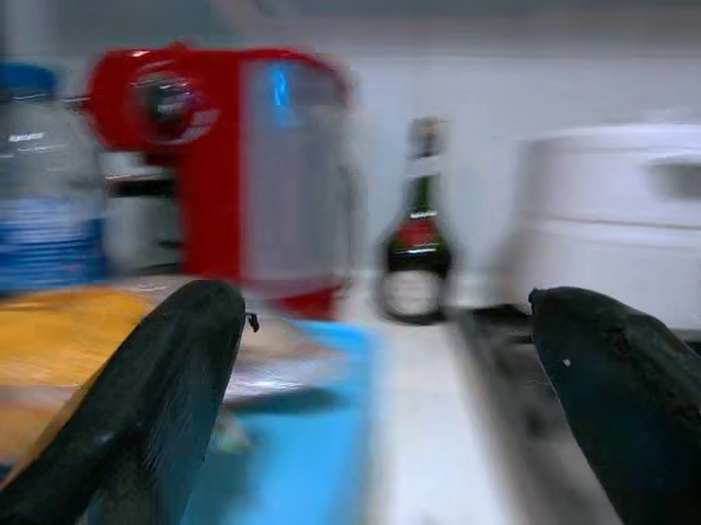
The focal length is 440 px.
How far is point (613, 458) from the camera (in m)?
0.074
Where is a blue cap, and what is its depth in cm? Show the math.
Pixel: (18, 77)
Edge pixels: (27, 92), (29, 64)
Size in pixels = sqrt((29 - 27)^2 + (92 - 64)^2) = 28 px
Physical size ≈ 1.5 cm
Distance from the camera = focal length * physical size / size in pixels = 440 * 1.5 / 28 = 23.6 cm
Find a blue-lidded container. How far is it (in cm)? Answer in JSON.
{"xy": [52, 183], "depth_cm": 22.6}
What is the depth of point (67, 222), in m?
0.228
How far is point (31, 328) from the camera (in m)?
0.133
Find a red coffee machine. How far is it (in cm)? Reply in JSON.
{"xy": [246, 120], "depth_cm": 38.8}
